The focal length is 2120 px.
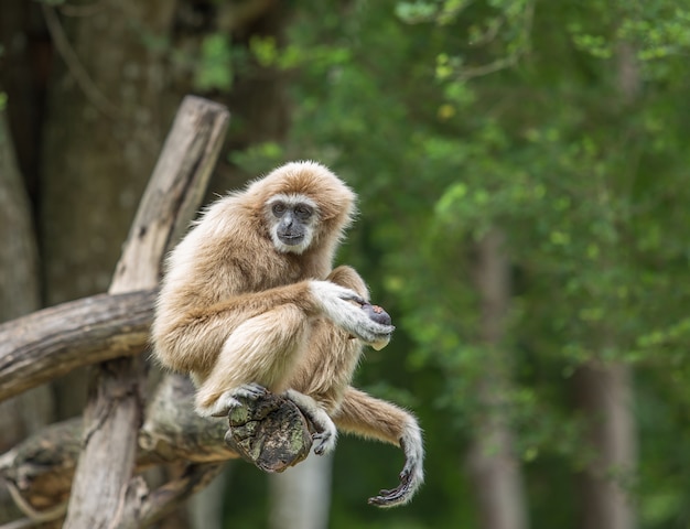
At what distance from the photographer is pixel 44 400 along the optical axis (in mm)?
18812

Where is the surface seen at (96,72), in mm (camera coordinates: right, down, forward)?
(-2438, -1887, 20750)

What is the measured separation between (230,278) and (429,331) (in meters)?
8.93

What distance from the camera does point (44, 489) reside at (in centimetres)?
1534

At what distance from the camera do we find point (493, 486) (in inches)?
1222

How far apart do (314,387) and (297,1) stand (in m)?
11.6

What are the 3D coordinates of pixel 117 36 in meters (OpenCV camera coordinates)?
(-2.23, -2.23, 20.72)

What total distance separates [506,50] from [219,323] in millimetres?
7993

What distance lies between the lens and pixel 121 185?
20.9 meters

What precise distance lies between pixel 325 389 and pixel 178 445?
2.15 meters

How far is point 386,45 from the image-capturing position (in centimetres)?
2270

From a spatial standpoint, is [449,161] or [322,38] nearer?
[449,161]

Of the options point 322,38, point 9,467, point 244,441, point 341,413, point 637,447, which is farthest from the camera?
point 637,447

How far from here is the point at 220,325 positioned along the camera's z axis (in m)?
11.2

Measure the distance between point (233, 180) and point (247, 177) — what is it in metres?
0.24

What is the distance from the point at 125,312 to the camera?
46.7ft

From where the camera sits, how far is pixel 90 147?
20.9m

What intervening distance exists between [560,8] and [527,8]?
325 cm

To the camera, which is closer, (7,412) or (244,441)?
(244,441)

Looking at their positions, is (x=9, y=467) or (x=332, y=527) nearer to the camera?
(x=9, y=467)

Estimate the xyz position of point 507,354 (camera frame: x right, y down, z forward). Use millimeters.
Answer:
(1723, 952, 22422)

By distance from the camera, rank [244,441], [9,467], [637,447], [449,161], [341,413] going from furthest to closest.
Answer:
[637,447], [449,161], [9,467], [341,413], [244,441]

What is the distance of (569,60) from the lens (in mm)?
21547
